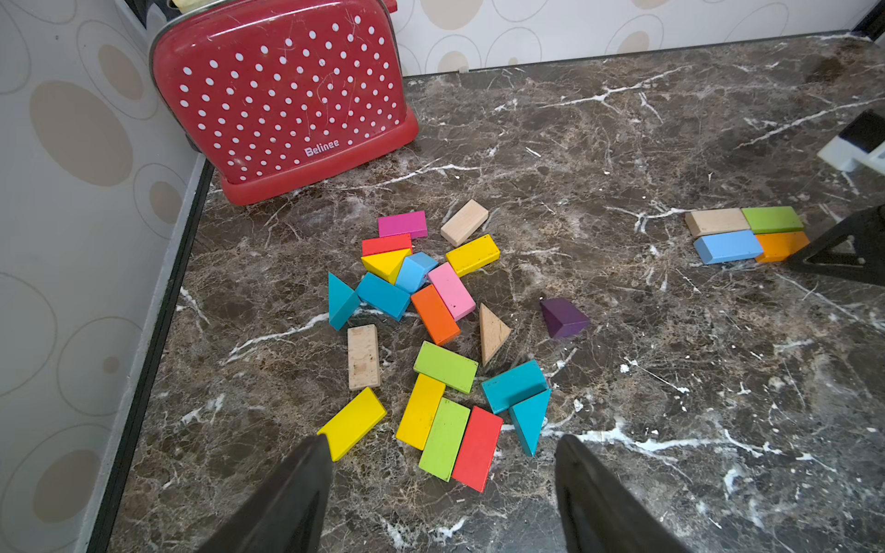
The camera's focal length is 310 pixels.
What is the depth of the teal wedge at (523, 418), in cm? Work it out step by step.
Real size: about 2.9 cm
Edge pixels: (510, 415), (543, 423)
Size in the image = sqrt((543 - 510)^2 + (423 - 415)^2) = 34 px
Distance from the camera = focal length * real size / size in the image = 310 * 2.9 / 34 = 26.4 cm
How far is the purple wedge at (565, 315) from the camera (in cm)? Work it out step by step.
Real size: about 3.7 cm
Edge pixels: (545, 322), (580, 311)
Size in the image = sqrt((580 - 545)^2 + (322 - 311)^2) = 37 px
Distance from the camera = focal length * real size / size in the image = 310 * 3.7 / 37 = 31.0 cm
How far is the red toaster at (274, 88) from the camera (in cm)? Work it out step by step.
Real size: about 24.2 cm
Edge pixels: (179, 122), (395, 47)
Size in the image = sqrt((395 - 179)^2 + (122 - 47)^2) = 229 px
Distance from the camera = focal length * real size / size in the image = 310 * 24.2 / 229 = 32.8 cm
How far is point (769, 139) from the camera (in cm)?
44.3
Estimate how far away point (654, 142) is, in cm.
45.0
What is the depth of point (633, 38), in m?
0.562
